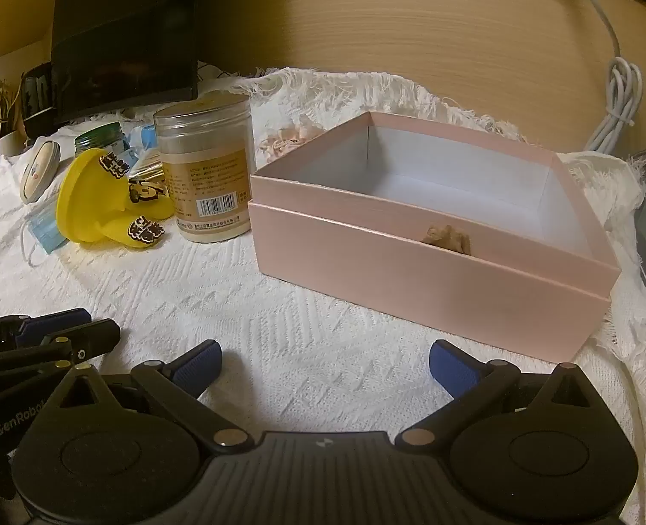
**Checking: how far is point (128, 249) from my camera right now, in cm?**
22.5 cm

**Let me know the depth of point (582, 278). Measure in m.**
0.111 m

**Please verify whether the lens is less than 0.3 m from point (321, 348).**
Yes

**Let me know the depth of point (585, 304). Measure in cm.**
11.4 cm

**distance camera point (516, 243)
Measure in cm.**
12.2 cm

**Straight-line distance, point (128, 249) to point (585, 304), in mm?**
311 mm

